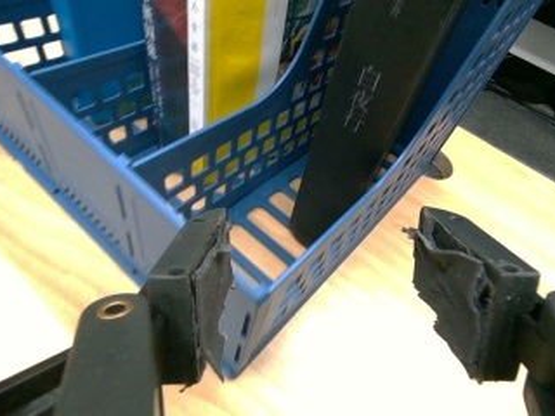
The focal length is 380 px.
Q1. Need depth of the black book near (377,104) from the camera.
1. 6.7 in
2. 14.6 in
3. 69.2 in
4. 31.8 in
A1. 1

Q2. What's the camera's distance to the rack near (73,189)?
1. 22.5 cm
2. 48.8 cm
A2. 1

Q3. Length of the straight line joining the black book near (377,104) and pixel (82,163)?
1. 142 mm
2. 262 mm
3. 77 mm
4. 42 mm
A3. 1

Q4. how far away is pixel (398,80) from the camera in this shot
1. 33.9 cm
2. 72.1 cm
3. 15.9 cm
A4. 3

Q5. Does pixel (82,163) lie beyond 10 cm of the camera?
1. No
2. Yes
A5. 2

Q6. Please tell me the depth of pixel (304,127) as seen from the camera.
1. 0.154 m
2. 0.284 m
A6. 2

